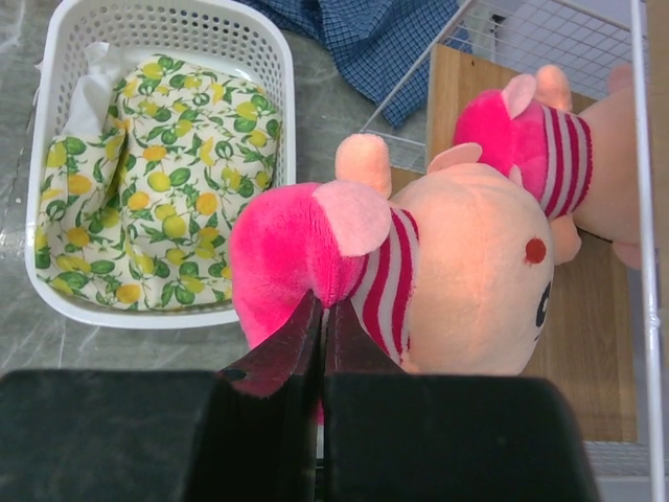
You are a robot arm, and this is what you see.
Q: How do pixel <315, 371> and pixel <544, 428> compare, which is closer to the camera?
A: pixel <544, 428>
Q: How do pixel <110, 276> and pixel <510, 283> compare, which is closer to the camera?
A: pixel <510, 283>
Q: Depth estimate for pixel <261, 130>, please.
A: 17.4in
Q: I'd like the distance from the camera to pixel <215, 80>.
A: 18.0in
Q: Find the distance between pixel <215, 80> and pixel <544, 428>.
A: 19.6in
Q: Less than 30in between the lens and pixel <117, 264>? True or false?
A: true
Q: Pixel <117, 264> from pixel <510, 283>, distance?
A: 14.7in
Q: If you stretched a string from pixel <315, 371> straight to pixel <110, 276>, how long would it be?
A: 14.6in
